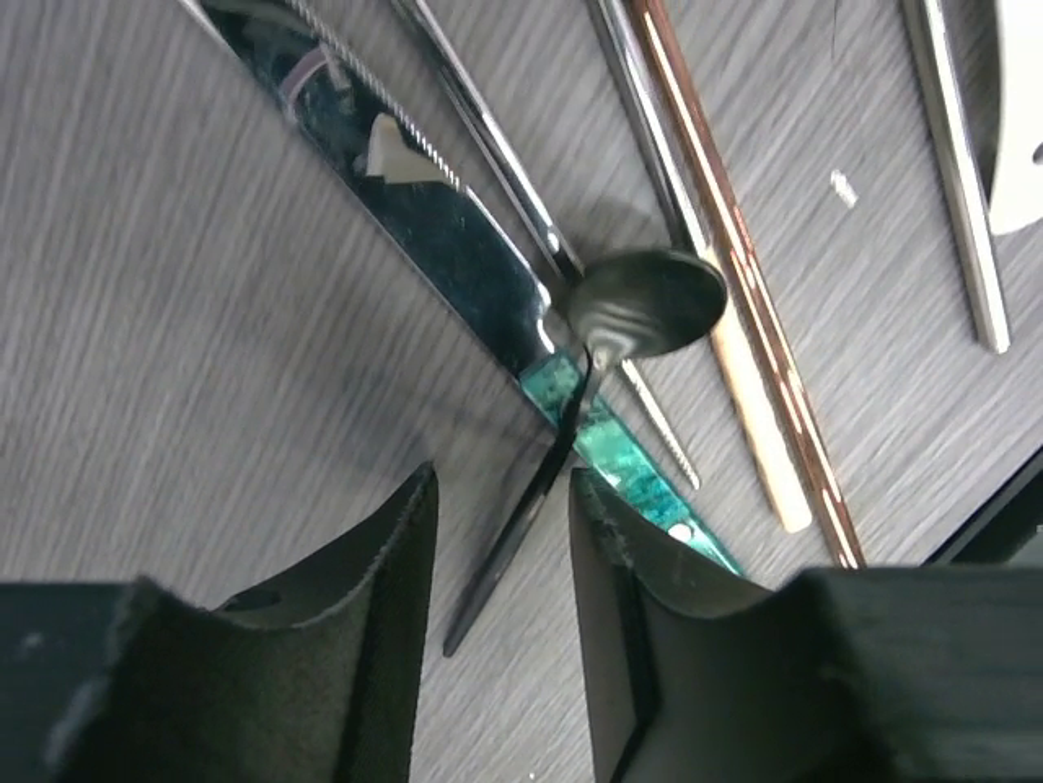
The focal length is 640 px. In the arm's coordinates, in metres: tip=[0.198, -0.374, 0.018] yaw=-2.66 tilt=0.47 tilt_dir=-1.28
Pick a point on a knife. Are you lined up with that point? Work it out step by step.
Knife: at (328, 93)
Spot straight below the gripper: (507, 464)
Gap right in the picture ≈ -0.032 m
Gap up in the picture ≈ 0.080 m
Picture right, in the arm's axes = (cos(yaw), sin(yaw)) = (cos(-2.66), sin(-2.66)) = (-0.886, -0.463)
Picture up, in the arm's axes = (-sin(yaw), cos(yaw)) = (0.463, -0.886)
Move = gap right · picture right + gap up · picture up = -0.032 · (-0.886, -0.463) + 0.080 · (0.463, -0.886) = (0.065, -0.056) m
Goal = tip + move = (0.198, -0.374) + (0.065, -0.056) = (0.263, -0.430) m
Distance to move = √(0.065² + (-0.056)²) = 0.086 m
Lined up (within 0.02 m)? 0.086 ≥ 0.02, so no
